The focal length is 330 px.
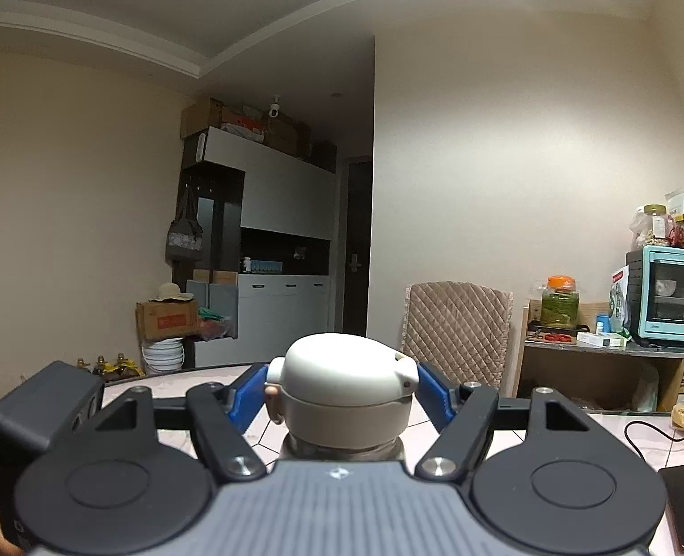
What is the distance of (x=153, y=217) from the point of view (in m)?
2.149

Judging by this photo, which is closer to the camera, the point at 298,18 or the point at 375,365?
the point at 375,365

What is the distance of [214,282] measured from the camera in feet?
8.449

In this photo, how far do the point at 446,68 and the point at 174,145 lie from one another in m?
2.017

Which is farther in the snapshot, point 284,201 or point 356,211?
point 356,211

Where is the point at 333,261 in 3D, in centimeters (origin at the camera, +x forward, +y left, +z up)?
(345.5, 8.6, 17.6)

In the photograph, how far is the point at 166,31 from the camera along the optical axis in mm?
1572

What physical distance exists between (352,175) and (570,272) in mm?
2672

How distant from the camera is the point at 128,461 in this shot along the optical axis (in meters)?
0.049

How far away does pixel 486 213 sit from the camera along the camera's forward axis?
129.0cm

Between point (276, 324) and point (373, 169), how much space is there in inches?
66.31

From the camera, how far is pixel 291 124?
279.8 cm

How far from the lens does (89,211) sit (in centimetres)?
171.8

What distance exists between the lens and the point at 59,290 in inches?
61.42

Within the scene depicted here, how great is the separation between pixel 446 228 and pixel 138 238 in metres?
2.026

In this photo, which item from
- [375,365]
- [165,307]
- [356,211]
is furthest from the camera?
[356,211]

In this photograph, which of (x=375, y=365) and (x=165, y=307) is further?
(x=165, y=307)

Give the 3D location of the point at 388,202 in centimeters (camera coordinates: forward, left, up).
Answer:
(155.6, -22.2, 35.9)

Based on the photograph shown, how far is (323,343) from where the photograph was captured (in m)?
0.135

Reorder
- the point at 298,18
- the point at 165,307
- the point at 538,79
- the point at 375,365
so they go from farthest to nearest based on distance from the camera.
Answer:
the point at 165,307 → the point at 298,18 → the point at 538,79 → the point at 375,365

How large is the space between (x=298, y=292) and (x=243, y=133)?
1.481 meters

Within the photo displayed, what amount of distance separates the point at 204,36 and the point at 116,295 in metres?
1.914

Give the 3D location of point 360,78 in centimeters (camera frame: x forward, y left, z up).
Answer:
(209.9, -13.4, 144.8)
